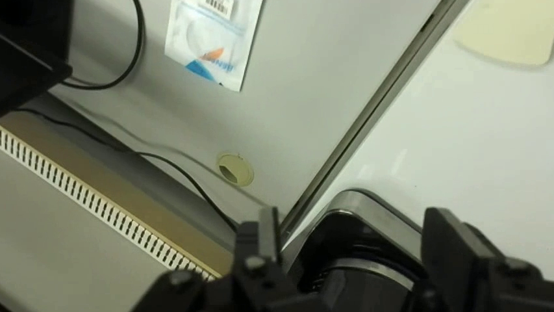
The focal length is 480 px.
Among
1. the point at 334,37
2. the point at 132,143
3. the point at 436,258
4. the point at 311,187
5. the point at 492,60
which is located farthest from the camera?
the point at 132,143

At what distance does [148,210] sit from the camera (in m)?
0.79

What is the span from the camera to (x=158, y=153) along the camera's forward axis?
2.885 ft

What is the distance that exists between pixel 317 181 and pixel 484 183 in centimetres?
31.0

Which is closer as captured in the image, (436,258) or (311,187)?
(436,258)

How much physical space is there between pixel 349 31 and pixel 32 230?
0.57 meters

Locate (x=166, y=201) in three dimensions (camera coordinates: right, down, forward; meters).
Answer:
(-0.196, 0.080, 0.838)

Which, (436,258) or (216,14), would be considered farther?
(216,14)

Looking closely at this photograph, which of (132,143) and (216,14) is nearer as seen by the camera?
(216,14)

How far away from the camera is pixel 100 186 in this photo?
784 mm

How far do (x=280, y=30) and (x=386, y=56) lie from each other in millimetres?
146

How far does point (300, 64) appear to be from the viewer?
66.5 cm

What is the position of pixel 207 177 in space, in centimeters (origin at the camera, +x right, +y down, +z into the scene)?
(-12.5, 3.9, 85.1)

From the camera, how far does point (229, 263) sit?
77.9cm

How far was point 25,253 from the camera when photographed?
28.27 inches

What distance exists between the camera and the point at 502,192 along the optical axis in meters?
0.47

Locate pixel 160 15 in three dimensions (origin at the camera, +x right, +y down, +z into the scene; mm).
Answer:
(-176, -212, 732)

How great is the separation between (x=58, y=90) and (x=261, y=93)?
456mm

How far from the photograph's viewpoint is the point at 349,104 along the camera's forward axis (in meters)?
0.66

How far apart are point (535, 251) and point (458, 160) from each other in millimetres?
128

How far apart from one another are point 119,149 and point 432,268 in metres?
0.80

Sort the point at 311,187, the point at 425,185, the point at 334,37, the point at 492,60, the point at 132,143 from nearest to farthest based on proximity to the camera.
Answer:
the point at 492,60 < the point at 425,185 < the point at 334,37 < the point at 311,187 < the point at 132,143

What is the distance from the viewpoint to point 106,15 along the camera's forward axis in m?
0.78
